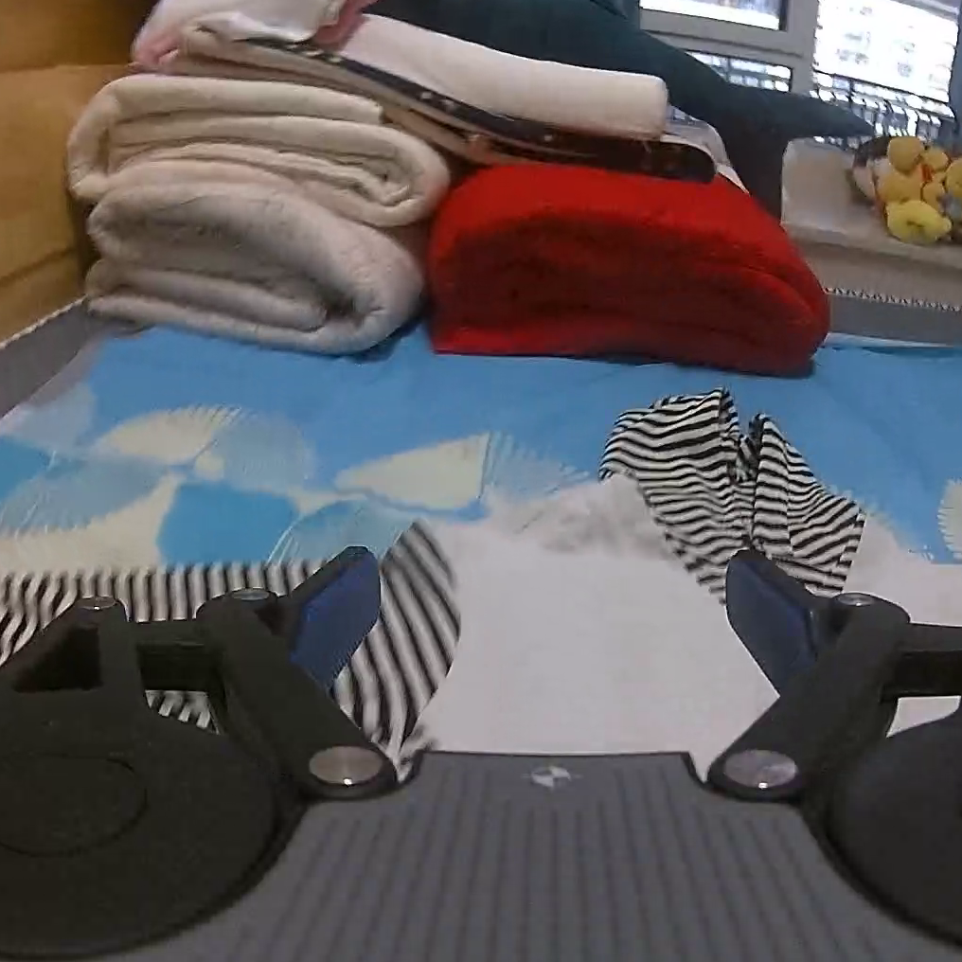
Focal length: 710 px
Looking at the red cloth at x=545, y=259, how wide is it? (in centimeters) 25.9 centimeters
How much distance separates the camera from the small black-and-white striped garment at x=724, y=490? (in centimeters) 69.4 centimeters
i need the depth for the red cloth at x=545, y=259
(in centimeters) 93.1 centimeters
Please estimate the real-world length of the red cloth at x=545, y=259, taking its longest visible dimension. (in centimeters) 55.1 centimeters
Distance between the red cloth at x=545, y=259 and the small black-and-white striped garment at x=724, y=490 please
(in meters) 0.407 meters
